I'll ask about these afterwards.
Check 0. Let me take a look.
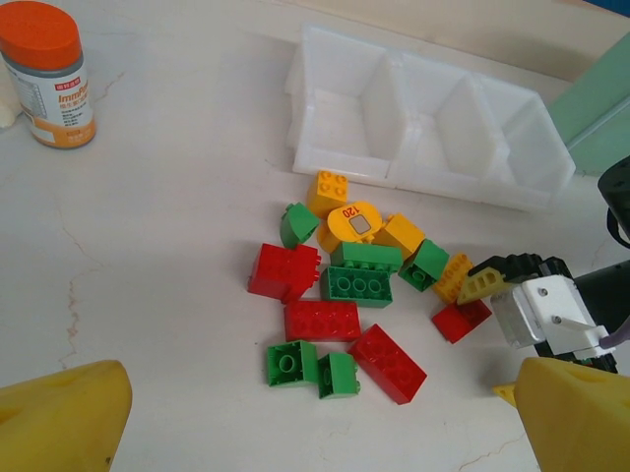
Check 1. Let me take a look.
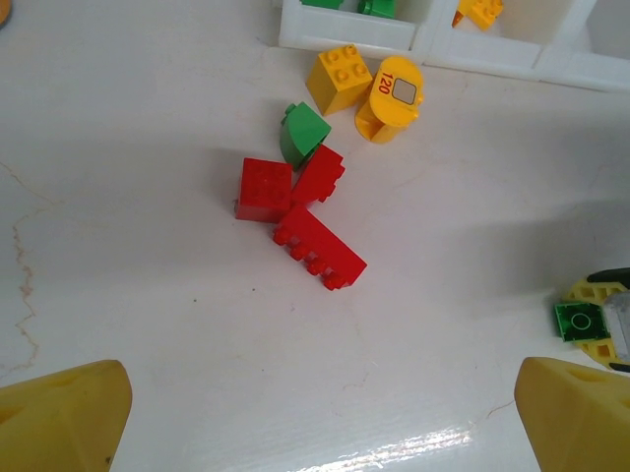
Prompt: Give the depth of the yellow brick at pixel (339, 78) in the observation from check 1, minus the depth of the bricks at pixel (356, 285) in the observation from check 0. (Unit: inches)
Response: -3.6 in

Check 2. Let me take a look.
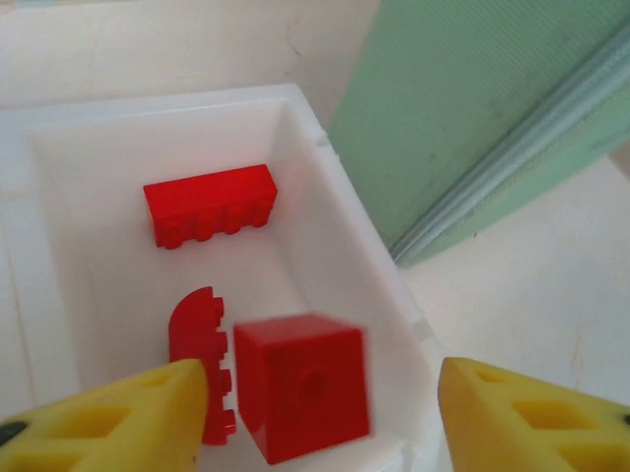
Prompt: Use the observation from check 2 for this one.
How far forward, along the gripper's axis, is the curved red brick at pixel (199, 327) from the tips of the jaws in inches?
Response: 2.2 in

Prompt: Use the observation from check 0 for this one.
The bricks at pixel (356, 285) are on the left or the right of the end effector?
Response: right

